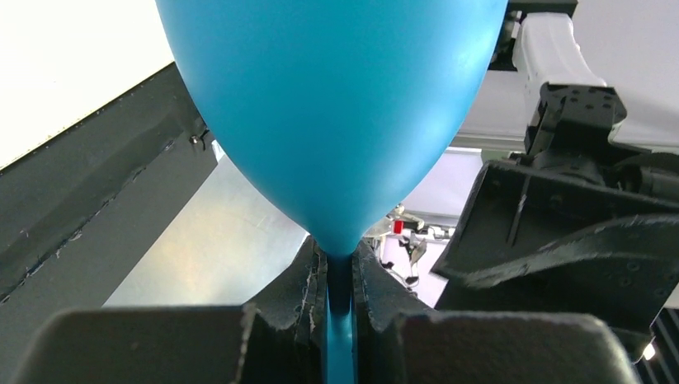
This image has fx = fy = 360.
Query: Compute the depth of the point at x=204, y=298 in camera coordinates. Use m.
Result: 0.445 m
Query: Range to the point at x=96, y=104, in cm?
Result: 26.7 cm
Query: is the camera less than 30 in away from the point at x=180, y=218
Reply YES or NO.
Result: YES
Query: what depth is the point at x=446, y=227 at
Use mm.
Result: 2646 mm
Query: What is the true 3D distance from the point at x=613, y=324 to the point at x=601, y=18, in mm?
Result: 605 mm
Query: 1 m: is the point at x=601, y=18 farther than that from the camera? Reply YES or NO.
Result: NO
